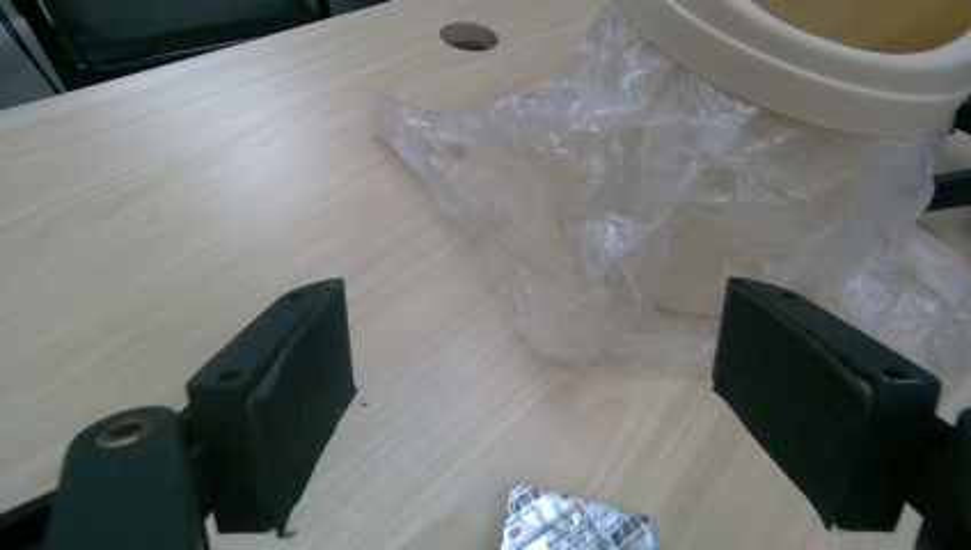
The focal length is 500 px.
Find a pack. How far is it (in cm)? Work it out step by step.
Location: (580, 523)
Edge pixels: (507, 516), (646, 516)
Apparent size = 646 − 507 = 139 px
Physical size ≈ 5.2 cm
Depth = focal length × physical size ÷ apparent size = 500 × 5.2 ÷ 139 = 18.7 cm
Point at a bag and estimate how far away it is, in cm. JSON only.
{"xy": [640, 195], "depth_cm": 18.0}
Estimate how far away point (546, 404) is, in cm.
21.8
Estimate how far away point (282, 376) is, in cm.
7.1
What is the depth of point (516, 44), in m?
0.42
